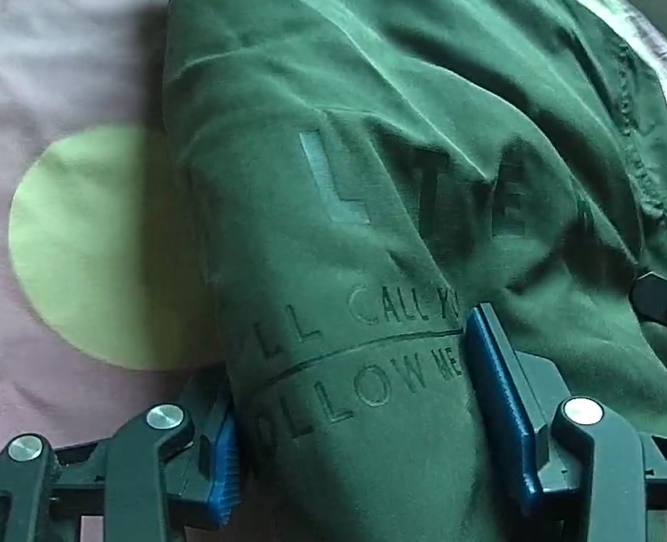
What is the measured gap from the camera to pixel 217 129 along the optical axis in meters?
0.110

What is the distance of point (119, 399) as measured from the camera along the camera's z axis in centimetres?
14.4

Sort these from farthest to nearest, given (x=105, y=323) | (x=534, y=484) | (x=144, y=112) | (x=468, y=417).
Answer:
(x=144, y=112)
(x=105, y=323)
(x=468, y=417)
(x=534, y=484)

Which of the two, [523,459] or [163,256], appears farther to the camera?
[163,256]

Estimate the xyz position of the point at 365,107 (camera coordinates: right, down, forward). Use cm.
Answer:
(0.8, -4.1, 12.0)

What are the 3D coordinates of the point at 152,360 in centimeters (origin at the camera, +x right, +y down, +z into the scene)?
(-6.0, 3.1, 15.4)

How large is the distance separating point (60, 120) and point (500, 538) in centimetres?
20.1

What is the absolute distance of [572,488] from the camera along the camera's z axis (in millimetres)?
65

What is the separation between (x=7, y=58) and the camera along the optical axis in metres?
0.169

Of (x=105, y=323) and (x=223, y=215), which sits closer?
(x=223, y=215)

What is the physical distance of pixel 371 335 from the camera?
88mm

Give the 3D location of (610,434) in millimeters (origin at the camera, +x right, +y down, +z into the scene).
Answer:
(43, 28, 68)

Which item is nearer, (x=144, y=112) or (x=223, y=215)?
(x=223, y=215)

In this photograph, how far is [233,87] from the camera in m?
0.113

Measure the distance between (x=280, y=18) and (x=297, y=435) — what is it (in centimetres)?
10.9

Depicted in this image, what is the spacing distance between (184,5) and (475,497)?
0.518ft

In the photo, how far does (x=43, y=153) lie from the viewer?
0.164 m

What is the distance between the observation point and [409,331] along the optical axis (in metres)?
0.092

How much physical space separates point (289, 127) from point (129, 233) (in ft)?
0.301

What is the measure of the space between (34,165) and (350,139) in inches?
5.11

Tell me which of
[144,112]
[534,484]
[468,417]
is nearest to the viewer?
[534,484]

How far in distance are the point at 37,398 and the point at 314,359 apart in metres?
0.104

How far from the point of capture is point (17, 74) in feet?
0.554
